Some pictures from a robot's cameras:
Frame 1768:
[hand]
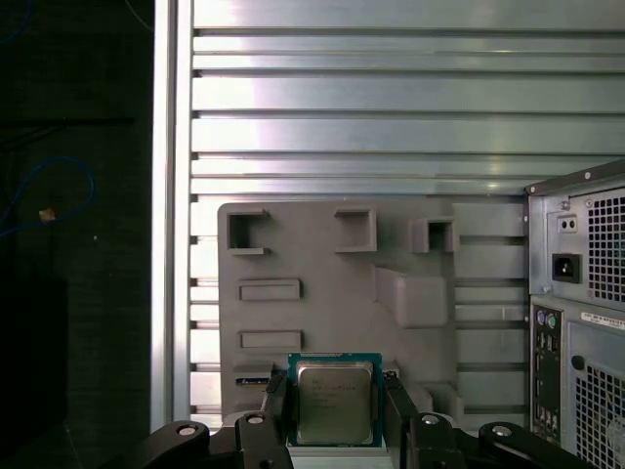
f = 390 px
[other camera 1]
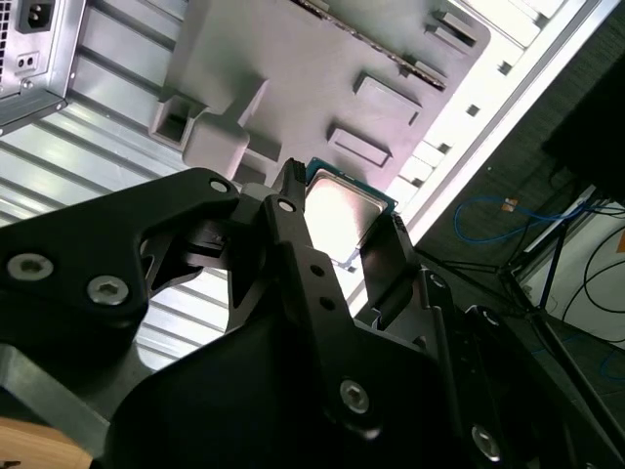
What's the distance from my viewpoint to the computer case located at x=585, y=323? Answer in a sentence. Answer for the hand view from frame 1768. I'd estimate 11.0 inches.
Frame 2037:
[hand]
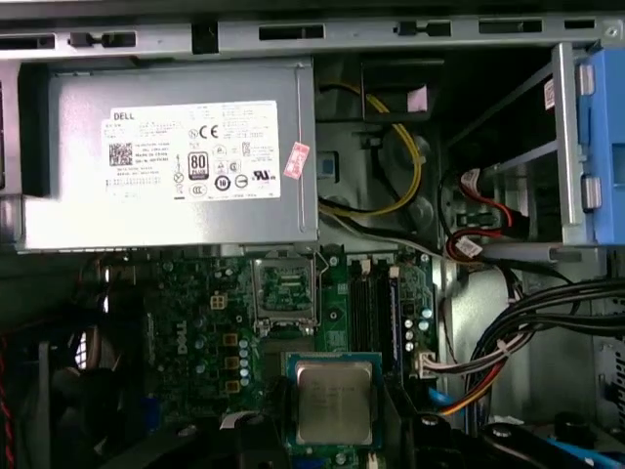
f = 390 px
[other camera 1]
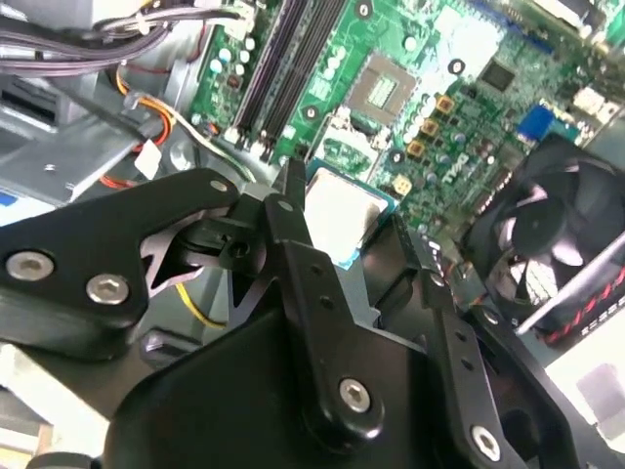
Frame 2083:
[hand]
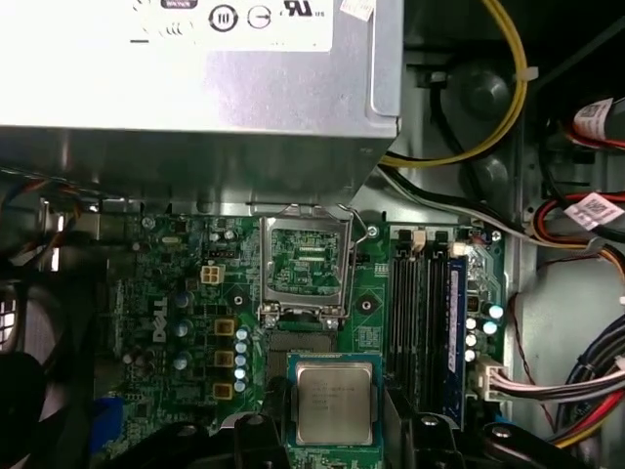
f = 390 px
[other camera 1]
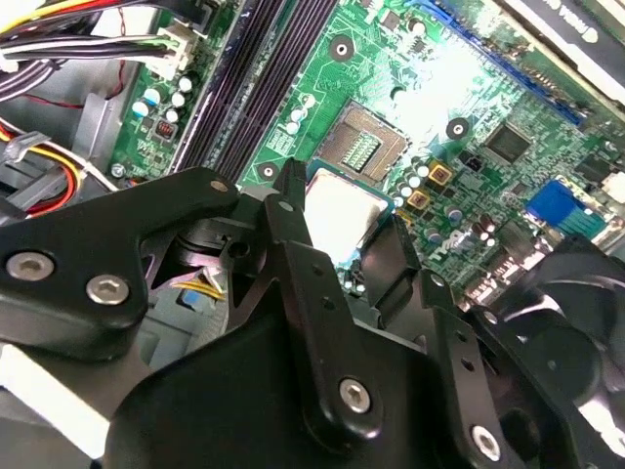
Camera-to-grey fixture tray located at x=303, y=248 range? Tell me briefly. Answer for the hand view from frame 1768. Close to 14.0 inches.
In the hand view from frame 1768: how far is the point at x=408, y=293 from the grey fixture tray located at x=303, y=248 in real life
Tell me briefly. About 6.1 inches.
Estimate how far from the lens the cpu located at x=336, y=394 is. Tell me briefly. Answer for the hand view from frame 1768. About 5.7 inches.
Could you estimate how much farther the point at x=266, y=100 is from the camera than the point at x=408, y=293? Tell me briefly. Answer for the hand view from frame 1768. About 5.9 inches further away.
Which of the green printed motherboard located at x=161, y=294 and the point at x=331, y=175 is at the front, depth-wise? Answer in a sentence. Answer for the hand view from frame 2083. The closer one is the point at x=331, y=175.
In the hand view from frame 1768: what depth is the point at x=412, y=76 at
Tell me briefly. Estimated at 14.5 inches.
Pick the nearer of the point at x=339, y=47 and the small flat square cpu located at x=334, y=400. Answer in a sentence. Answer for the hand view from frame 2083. The point at x=339, y=47 sits closer.
